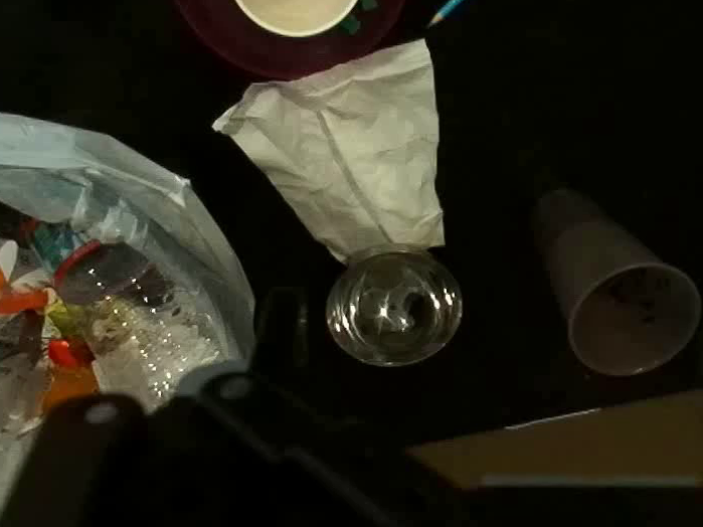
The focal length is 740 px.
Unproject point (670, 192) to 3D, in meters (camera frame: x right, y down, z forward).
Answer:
(0.298, -0.067, 0.684)

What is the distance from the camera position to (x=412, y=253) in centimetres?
64.5

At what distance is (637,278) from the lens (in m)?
0.610

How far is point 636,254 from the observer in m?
0.535

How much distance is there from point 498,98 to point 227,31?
23.4 cm

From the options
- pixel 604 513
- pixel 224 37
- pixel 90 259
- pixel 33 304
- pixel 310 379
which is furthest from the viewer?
pixel 310 379

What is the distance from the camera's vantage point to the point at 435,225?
26.62 inches

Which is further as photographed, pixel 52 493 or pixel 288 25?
pixel 288 25

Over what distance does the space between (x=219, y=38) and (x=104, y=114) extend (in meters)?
0.123

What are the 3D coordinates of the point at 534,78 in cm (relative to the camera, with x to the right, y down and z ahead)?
(15.6, -15.8, 62.3)

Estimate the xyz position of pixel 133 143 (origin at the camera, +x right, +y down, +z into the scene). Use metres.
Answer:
(-0.187, -0.103, 0.632)

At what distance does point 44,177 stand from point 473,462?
1.904ft

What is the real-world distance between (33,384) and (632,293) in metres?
0.462

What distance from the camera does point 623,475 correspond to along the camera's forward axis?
76.1 centimetres

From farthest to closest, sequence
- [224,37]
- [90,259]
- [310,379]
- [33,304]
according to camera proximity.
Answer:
[310,379]
[224,37]
[33,304]
[90,259]

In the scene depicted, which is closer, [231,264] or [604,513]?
[604,513]

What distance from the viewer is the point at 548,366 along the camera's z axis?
30.55 inches

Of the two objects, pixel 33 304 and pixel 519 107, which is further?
pixel 519 107

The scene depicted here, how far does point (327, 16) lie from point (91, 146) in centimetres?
19.8

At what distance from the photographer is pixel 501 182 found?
0.669m

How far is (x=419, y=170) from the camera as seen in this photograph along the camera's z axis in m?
0.648

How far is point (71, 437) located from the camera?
10.3 cm

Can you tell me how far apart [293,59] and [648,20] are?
0.297 m
